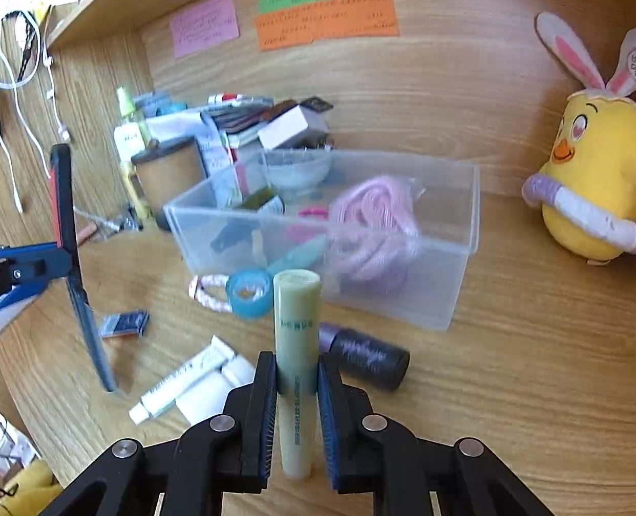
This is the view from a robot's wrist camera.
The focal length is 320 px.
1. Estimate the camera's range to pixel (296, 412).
0.108 meters
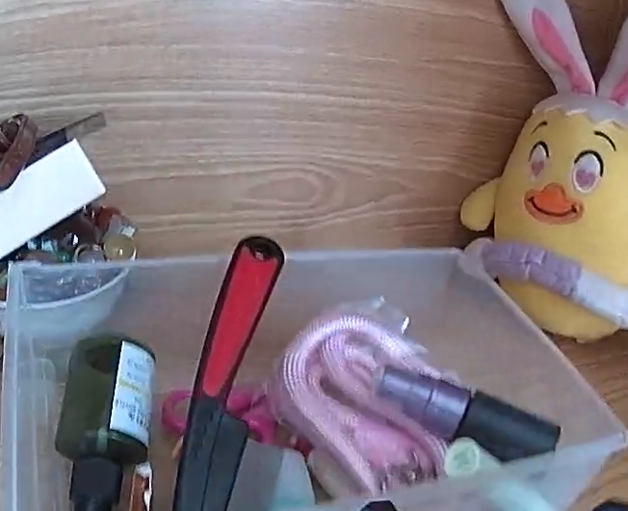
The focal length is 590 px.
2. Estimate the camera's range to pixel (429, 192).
0.484 meters
